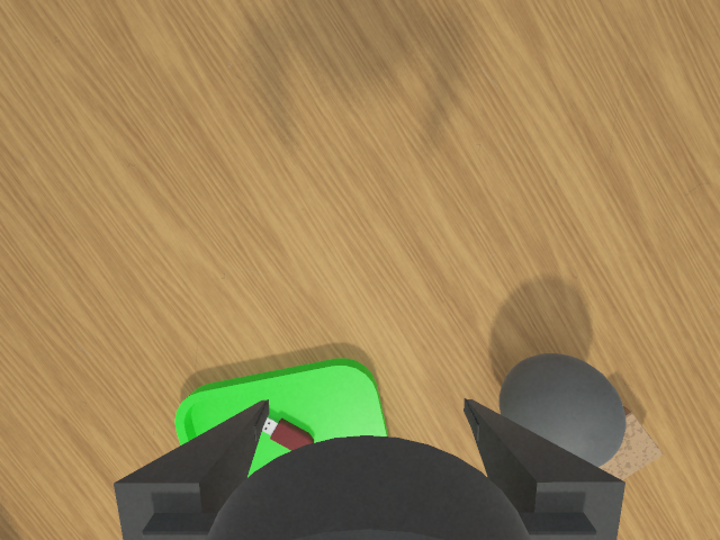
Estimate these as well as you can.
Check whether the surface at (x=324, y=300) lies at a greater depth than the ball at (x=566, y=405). yes
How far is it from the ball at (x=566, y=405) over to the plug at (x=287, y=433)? 7.6 in
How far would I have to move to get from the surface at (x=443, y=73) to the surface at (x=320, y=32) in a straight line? 3.5 in
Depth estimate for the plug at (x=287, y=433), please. 10.7 in
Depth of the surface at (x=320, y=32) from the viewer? 9.5 in
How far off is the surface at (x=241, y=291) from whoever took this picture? 10.6 in
